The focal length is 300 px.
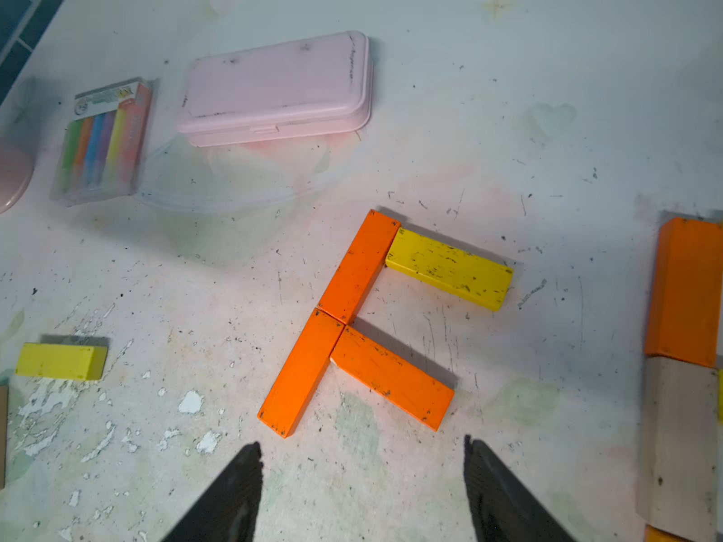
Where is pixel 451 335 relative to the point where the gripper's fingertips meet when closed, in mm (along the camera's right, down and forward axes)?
(70, -8, 138)

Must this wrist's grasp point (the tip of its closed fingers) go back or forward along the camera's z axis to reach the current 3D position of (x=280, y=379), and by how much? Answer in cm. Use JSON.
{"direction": "forward", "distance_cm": 13.9}

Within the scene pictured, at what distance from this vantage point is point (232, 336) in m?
0.268

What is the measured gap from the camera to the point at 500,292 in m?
0.220

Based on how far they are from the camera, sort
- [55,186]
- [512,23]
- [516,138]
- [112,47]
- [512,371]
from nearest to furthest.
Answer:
1. [512,371]
2. [516,138]
3. [512,23]
4. [55,186]
5. [112,47]

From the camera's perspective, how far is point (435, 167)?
0.276 m

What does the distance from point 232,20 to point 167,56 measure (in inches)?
3.68

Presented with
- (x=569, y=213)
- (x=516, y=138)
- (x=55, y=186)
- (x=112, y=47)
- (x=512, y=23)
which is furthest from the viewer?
(x=112, y=47)

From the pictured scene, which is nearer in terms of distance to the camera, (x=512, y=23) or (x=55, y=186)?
(x=512, y=23)

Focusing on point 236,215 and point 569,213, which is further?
point 236,215

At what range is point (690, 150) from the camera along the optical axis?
237mm

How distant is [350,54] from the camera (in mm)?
287

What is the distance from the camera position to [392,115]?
30.1 centimetres

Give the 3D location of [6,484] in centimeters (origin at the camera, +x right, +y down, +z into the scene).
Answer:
(-33.1, 18.5, 26.9)

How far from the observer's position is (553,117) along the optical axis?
267mm

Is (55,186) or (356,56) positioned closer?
(356,56)

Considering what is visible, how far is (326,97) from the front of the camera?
0.919ft

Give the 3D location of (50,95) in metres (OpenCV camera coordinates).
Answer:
(-0.432, -0.227, 0.420)

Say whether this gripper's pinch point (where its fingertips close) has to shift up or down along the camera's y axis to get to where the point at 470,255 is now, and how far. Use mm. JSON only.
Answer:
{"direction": "up", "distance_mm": 64}

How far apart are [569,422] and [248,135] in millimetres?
355

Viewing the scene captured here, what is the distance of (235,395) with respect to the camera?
251 mm

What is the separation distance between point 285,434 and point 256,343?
7.6 centimetres

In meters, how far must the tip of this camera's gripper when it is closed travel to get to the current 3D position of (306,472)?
0.162

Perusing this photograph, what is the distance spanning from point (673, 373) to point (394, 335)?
17.2 centimetres

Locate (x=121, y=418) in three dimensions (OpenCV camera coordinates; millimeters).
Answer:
(-218, 125, 266)

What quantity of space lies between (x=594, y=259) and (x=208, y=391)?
32.2 cm

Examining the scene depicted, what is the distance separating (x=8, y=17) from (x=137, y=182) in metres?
0.382
